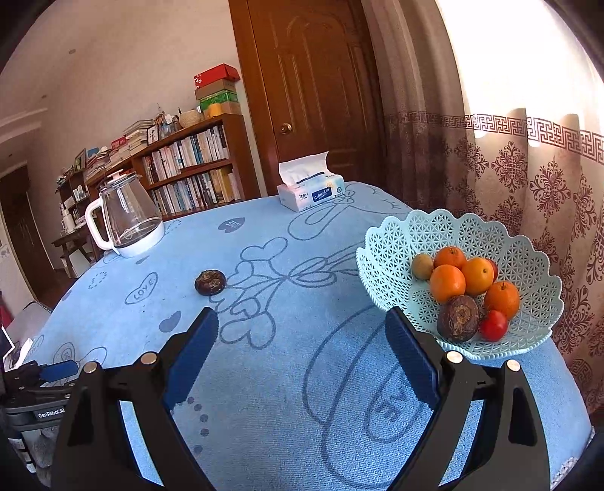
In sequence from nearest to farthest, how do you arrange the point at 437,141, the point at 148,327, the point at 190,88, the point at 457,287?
1. the point at 457,287
2. the point at 148,327
3. the point at 437,141
4. the point at 190,88

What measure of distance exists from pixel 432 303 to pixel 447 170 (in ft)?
2.780

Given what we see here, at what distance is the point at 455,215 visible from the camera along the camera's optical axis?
838mm

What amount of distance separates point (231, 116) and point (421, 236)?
1.248m

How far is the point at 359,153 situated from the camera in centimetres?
128.4

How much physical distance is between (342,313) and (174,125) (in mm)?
1517

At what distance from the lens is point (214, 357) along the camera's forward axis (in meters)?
0.196

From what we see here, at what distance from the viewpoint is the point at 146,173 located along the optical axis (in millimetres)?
1369

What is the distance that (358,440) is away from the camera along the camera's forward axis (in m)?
0.110

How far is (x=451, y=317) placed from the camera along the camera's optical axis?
153 millimetres

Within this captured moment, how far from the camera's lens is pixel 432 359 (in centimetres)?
6.7

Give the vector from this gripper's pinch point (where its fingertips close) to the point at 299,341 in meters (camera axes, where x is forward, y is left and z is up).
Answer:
(0.072, 0.001, -0.050)

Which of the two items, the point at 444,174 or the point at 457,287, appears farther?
the point at 444,174

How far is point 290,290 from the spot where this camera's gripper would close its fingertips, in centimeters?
14.0

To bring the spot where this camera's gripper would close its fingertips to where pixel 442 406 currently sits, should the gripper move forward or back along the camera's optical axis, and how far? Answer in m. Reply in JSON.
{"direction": "back", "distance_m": 0.084}

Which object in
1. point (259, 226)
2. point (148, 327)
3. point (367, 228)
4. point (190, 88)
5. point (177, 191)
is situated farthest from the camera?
point (177, 191)

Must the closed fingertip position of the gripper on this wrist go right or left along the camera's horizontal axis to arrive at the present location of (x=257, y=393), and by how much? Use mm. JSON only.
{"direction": "left", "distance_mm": 35}

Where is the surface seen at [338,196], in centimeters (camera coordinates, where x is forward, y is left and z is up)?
(51.3, -8.9, 11.6)

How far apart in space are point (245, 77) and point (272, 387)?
1564mm

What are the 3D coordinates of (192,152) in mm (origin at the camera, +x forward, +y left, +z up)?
(1257, 672, 599)

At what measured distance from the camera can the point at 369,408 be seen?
0.130 meters

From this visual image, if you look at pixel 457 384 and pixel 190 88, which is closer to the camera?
pixel 457 384

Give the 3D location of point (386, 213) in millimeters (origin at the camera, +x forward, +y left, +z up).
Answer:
(391, -155, 61)

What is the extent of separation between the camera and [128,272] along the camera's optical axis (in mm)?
380

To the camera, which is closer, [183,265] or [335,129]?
[183,265]

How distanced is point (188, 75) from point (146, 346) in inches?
62.50

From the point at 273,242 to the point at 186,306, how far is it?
0.172 metres
